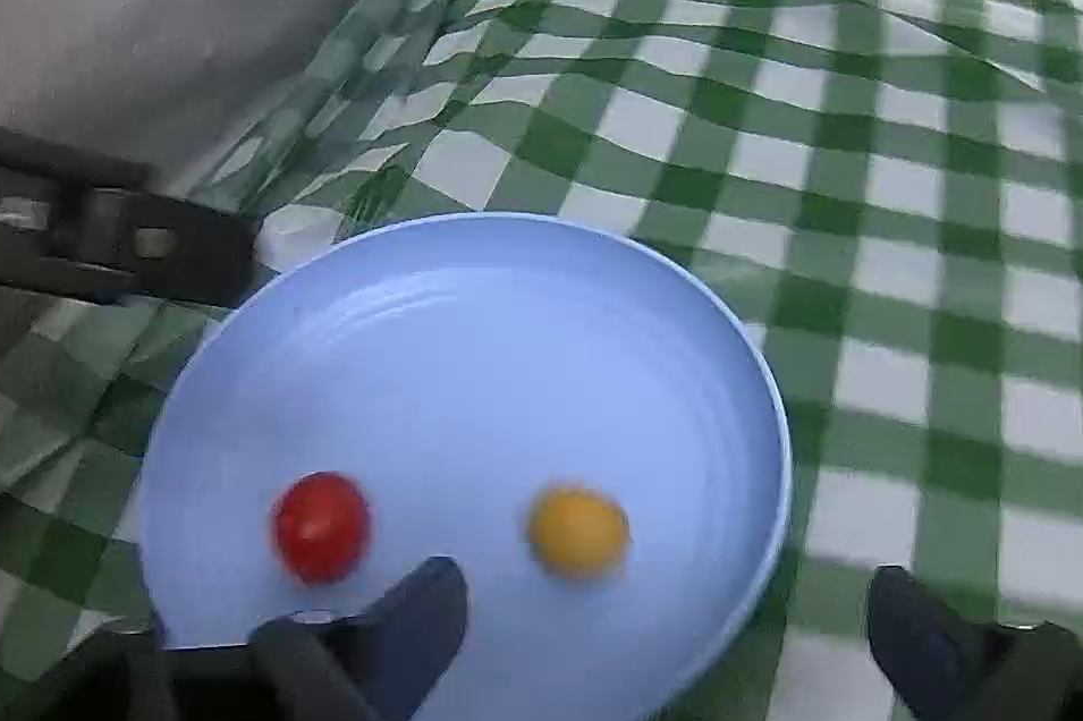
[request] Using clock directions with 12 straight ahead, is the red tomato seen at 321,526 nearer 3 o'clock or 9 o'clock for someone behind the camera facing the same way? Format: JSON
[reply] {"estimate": "9 o'clock"}
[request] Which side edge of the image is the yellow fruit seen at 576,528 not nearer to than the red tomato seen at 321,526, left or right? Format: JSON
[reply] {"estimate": "left"}
